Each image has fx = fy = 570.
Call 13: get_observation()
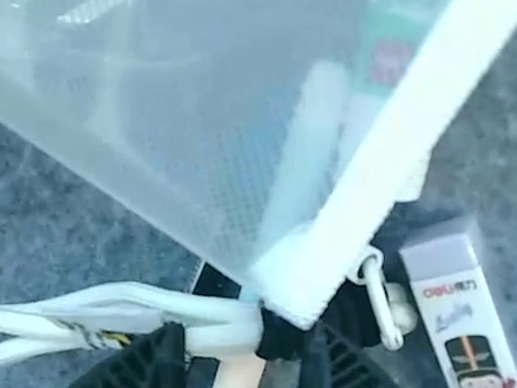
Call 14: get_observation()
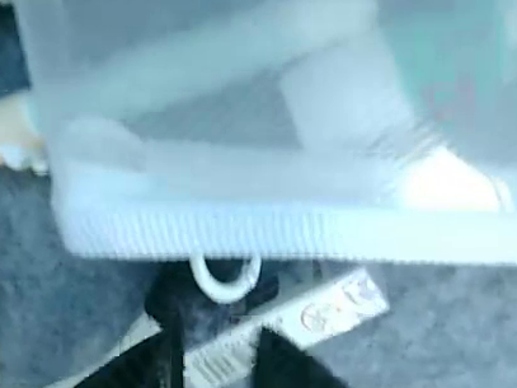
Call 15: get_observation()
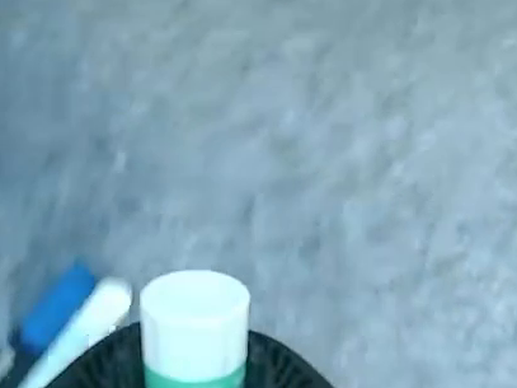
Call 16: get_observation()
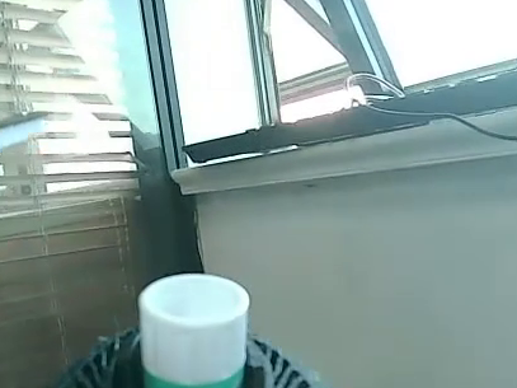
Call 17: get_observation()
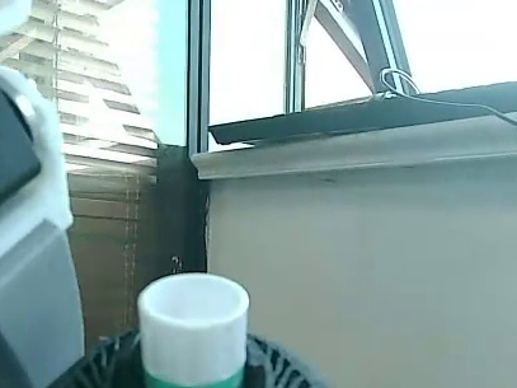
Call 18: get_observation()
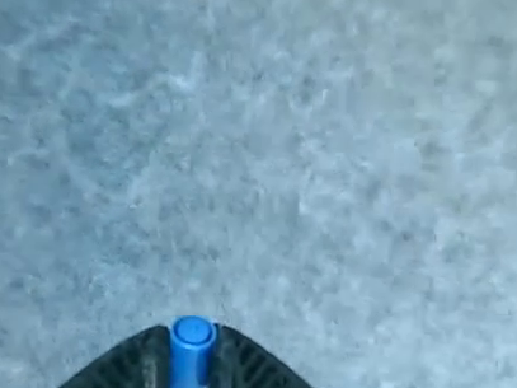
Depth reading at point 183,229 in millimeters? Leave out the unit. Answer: 193
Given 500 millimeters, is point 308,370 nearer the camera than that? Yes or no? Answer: yes
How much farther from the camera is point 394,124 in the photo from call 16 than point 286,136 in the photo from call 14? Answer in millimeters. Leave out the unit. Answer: 285
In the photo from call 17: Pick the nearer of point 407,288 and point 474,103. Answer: point 474,103
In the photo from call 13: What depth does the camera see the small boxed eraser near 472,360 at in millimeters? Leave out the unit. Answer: 132
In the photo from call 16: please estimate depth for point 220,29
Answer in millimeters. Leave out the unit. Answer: 705
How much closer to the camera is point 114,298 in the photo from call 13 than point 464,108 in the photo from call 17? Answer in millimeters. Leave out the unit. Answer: 254
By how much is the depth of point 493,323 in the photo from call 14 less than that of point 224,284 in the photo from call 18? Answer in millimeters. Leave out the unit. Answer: 32
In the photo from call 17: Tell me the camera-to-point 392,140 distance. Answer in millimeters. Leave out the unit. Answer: 447
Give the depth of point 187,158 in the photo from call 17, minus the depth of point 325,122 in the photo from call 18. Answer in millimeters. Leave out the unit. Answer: 474
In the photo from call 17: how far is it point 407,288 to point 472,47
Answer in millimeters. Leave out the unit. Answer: 381
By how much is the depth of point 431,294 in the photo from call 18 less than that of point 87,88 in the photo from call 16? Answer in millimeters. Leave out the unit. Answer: 429
